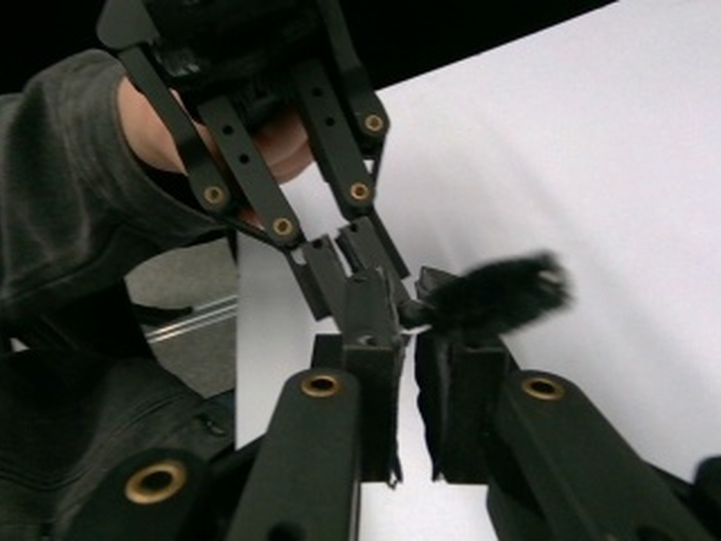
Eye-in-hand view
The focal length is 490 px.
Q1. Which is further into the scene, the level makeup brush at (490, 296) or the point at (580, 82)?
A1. point at (580, 82)

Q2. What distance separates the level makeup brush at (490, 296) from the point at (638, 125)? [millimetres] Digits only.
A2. 326

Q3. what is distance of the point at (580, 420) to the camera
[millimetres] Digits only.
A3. 62

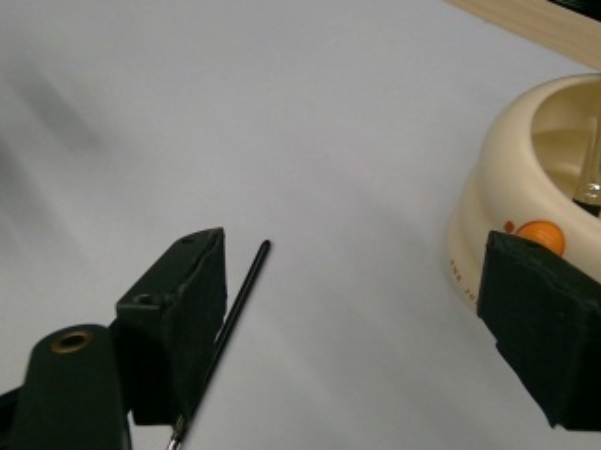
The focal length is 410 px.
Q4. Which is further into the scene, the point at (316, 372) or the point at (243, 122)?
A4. point at (243, 122)

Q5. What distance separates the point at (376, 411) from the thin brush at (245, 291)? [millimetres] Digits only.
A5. 93

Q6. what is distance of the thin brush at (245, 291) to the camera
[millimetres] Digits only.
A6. 231

